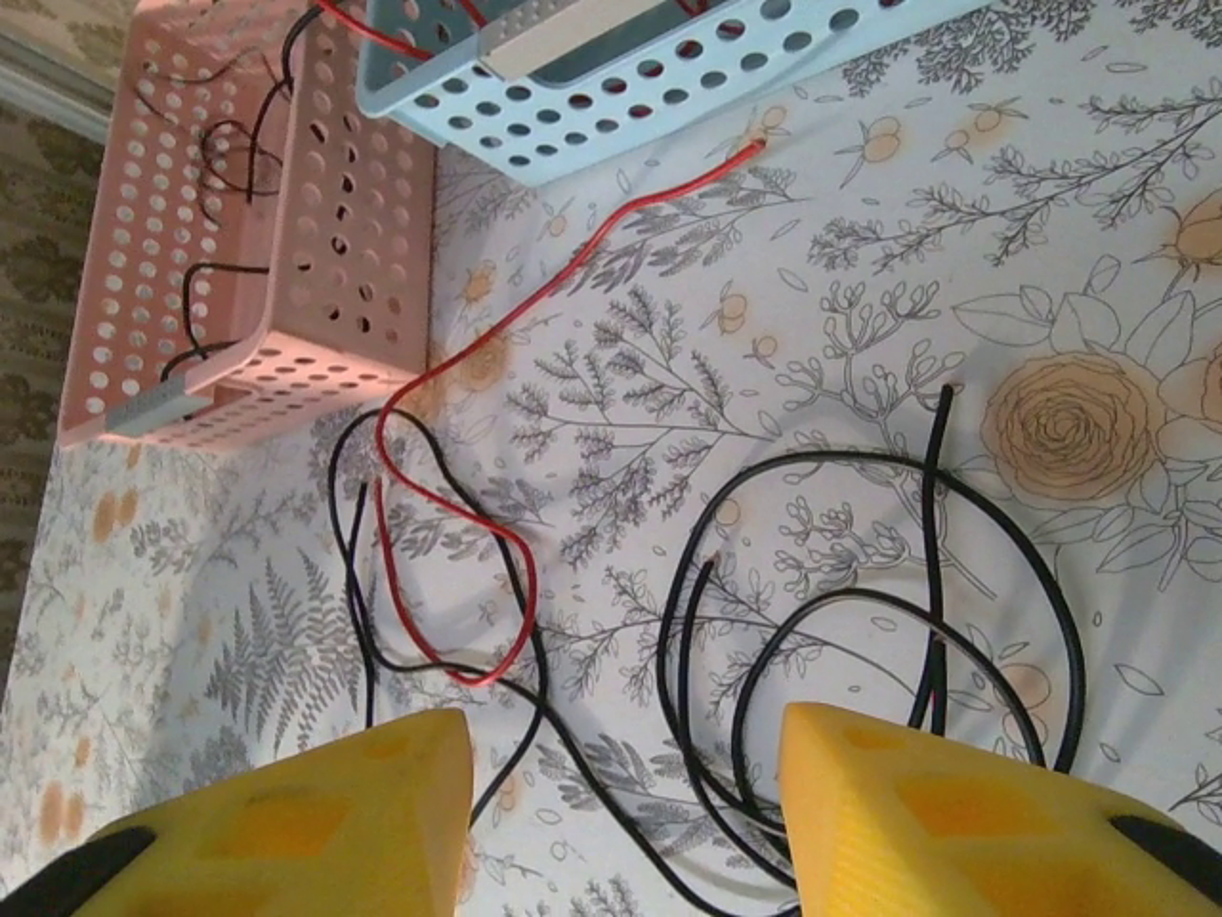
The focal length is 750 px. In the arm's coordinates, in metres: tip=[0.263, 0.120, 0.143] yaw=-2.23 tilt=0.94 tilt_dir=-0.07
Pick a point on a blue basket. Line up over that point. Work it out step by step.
Blue basket: at (669, 67)
Going straight down, the gripper lands at: (918, 709)
Offset right in the picture ≈ -0.041 m
Offset up in the picture ≈ 0.196 m
Picture right, in the arm's axes = (cos(yaw), sin(yaw)) = (cos(-2.23), sin(-2.23)) = (-0.612, -0.790)
Picture up, in the arm's axes = (-sin(yaw), cos(yaw)) = (0.790, -0.612)
Move = offset right × picture right + offset up × picture up = -0.041 × (-0.612, -0.790) + 0.196 × (0.790, -0.612) = (0.180, -0.088) m
New position = tip + move = (0.263, 0.120) + (0.180, -0.088) = (0.443, 0.032) m
Distance to move = √(0.180² + (-0.088)²) = 0.200 m
Lined up already (within 0.02 m)? 0.200 ≥ 0.02, so no
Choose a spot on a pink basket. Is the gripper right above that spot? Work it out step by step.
Pink basket: at (329, 333)
Going straight down, the gripper lands at: (918, 709)
Offset right in the picture ≈ -0.194 m
Offset up in the picture ≈ 0.143 m
Picture right, in the arm's axes = (cos(yaw), sin(yaw)) = (cos(-2.23), sin(-2.23)) = (-0.612, -0.790)
Picture up, in the arm's axes = (-sin(yaw), cos(yaw)) = (0.790, -0.612)
Move = offset right × picture right + offset up × picture up = -0.194 × (-0.612, -0.790) + 0.143 × (0.790, -0.612) = (0.232, 0.066) m
New position = tip + move = (0.263, 0.120) + (0.232, 0.066) = (0.495, 0.186) m
Distance to move = √(0.232² + 0.066²) = 0.241 m
Lined up (within 0.02 m)? 0.241 ≥ 0.02, so no
